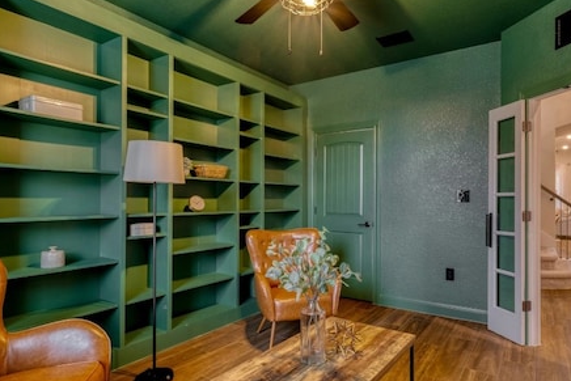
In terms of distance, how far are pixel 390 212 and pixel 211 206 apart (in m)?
2.01

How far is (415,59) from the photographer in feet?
12.5

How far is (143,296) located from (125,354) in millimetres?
422

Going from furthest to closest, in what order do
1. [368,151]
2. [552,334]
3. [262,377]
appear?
1. [368,151]
2. [552,334]
3. [262,377]

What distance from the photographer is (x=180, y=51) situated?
118 inches

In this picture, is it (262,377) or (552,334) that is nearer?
(262,377)

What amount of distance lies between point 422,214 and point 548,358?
1.64 m

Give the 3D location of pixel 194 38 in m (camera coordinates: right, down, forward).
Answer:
(-0.86, -1.45, 3.34)

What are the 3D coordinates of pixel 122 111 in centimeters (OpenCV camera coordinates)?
(-120, -58, 259)

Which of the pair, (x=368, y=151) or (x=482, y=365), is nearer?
(x=482, y=365)

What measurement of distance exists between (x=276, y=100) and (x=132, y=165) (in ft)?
7.63

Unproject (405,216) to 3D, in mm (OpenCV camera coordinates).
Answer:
(1351, 298, 3832)

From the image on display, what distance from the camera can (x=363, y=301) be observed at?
4.07 meters

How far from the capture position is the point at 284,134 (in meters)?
4.42

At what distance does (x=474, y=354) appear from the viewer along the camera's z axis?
2644mm

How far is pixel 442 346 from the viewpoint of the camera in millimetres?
2800

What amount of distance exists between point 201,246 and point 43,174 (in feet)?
4.44

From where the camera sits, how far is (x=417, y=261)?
374 cm

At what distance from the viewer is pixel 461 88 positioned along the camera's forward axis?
3544mm

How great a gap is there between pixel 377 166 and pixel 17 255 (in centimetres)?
342

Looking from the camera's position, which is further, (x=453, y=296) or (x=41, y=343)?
(x=453, y=296)

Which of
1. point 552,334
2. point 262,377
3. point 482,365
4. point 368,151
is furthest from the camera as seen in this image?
point 368,151

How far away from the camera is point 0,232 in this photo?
2238 millimetres
